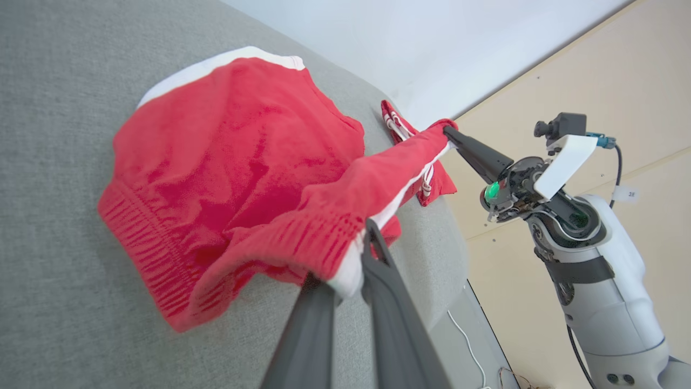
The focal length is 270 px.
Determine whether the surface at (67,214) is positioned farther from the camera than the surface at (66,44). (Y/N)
N
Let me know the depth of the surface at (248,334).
approx. 16.8 cm
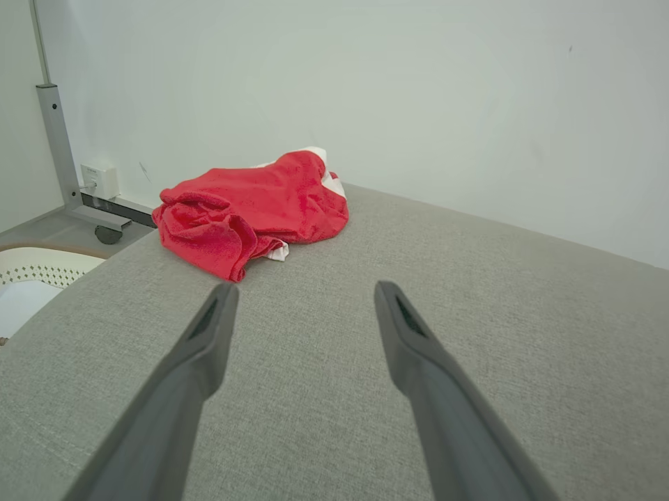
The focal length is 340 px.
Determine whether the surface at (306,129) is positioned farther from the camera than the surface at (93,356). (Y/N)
Y
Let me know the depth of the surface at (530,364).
approx. 26.1 cm
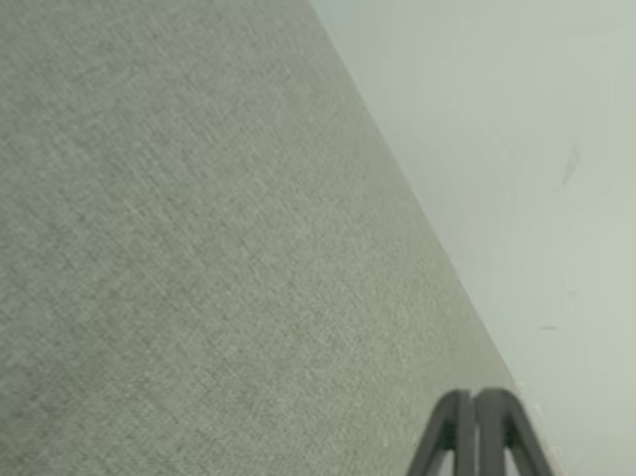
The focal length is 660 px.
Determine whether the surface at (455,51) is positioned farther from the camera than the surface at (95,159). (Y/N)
Y
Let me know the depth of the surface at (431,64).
approx. 57.8 cm
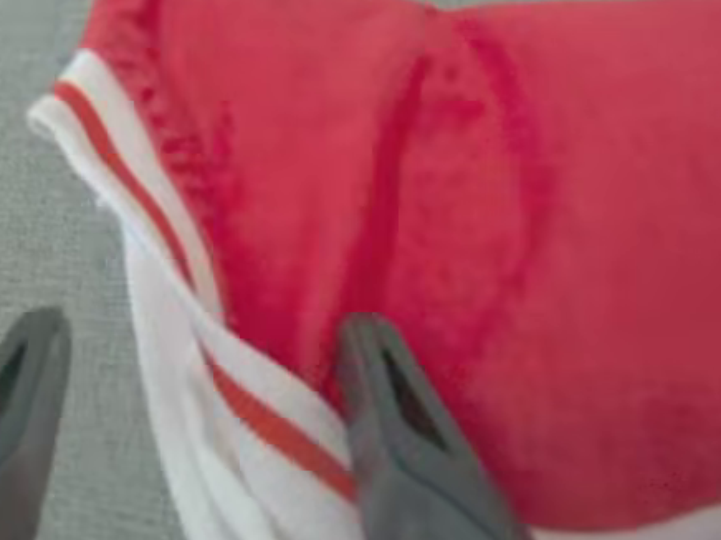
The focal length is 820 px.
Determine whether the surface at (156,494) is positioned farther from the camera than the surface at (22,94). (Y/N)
N
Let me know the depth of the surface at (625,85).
approx. 14.7 cm
